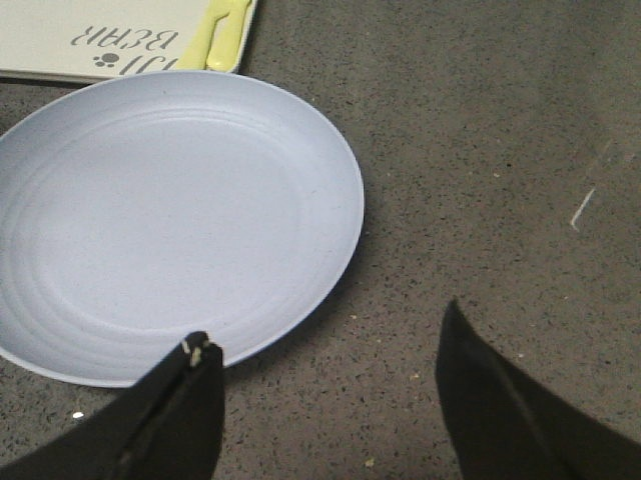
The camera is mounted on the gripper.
[request] Sideways move to line up with the plate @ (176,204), please. Measure in cm. Tell me briefly.
[reply] Just about 9.4 cm to the left.
[request] How far forward, along the gripper's axis, is the plate from the tips of the jaws in cm? Tell me briefly.
[reply] 20.0 cm from the fingertips.
